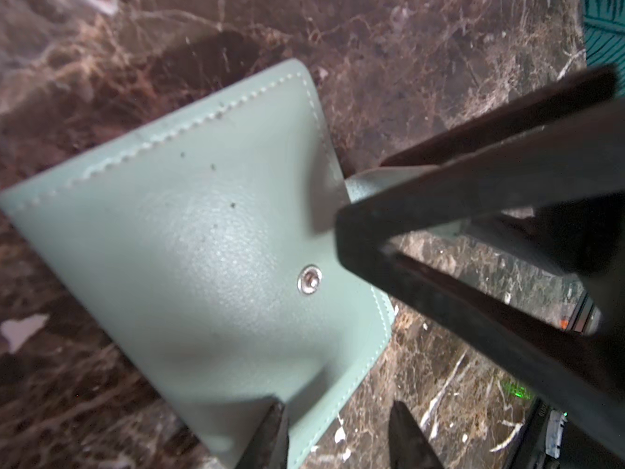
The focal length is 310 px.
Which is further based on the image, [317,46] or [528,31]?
[528,31]

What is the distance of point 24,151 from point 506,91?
249 mm

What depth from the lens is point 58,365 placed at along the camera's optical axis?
0.08m

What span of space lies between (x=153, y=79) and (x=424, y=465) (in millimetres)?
110

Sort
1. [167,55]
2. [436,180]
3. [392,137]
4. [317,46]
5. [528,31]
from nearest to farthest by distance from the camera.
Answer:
[436,180], [167,55], [317,46], [392,137], [528,31]

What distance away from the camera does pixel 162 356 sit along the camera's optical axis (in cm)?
7.7

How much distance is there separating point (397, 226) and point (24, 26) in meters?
0.09

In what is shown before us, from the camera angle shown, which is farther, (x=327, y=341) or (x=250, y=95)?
(x=327, y=341)

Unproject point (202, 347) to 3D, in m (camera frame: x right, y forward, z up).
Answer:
(-0.027, 0.081, -0.027)

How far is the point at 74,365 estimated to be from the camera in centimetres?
7.9

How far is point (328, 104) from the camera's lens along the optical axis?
4.76 inches

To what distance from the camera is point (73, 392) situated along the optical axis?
0.259ft

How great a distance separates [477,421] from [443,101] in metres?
0.19

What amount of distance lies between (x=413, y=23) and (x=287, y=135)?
0.353 feet

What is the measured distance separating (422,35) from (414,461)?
0.17 m

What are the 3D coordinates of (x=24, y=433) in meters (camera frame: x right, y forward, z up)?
(-0.064, 0.074, -0.042)

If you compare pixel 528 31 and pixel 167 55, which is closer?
pixel 167 55

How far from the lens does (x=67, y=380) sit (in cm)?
7.8

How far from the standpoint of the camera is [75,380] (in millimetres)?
79

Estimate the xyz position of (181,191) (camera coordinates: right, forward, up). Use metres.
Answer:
(-0.029, 0.074, 0.009)

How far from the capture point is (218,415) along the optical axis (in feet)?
0.28

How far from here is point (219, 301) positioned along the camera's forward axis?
0.08 meters

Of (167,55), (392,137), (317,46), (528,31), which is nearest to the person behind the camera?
(167,55)
